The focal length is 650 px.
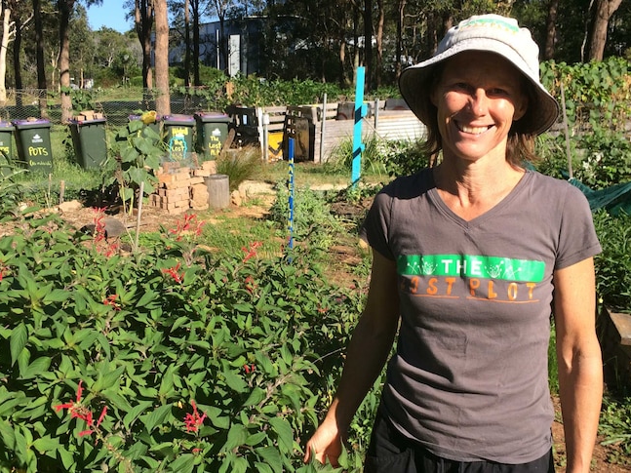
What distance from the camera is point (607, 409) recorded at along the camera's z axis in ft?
13.0

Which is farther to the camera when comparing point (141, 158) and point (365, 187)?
point (365, 187)

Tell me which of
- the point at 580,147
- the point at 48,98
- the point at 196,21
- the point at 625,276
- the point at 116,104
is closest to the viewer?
the point at 625,276

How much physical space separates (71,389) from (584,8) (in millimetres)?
41831

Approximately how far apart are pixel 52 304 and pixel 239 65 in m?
63.3

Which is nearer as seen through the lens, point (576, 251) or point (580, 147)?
point (576, 251)

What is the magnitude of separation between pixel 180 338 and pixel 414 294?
0.82 m

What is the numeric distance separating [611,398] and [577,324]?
9.71 feet

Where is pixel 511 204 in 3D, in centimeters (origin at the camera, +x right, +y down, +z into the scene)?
(47, -8, 156)

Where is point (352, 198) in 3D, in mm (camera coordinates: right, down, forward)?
(554, -569, 9696)

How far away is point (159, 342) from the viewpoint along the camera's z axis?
85.0 inches

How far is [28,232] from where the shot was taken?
2856 millimetres

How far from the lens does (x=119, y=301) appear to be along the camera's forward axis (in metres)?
2.26

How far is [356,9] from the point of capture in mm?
35940

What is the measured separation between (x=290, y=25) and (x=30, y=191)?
46.0 meters

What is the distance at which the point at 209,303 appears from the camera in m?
2.34

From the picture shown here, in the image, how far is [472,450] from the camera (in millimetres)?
1557

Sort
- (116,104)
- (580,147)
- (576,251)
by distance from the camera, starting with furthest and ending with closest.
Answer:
(116,104) > (580,147) > (576,251)

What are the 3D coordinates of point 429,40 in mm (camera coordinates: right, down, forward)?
(7332, -12596, 41662)

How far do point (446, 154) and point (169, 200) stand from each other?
26.2 feet

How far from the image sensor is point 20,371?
173 cm

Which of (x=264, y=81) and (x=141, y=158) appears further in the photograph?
(x=264, y=81)

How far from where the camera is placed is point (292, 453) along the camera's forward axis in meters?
1.86
